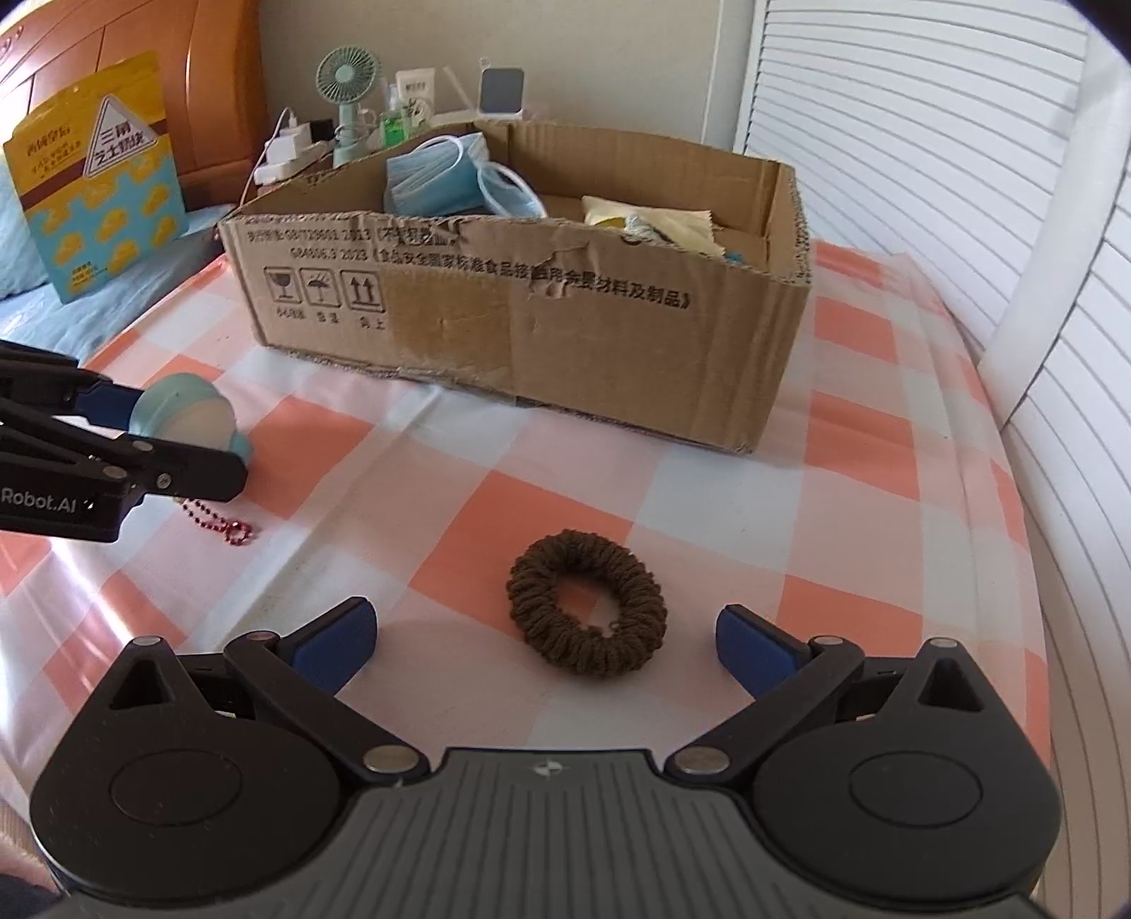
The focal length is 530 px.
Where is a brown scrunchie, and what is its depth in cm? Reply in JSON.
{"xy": [587, 652], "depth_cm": 13.5}
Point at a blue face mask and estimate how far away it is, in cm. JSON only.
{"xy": [433, 180], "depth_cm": 28.6}
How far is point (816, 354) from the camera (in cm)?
25.2
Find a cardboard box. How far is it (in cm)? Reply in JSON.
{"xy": [567, 314], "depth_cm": 17.5}
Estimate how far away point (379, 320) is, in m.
0.207
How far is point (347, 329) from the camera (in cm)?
21.6
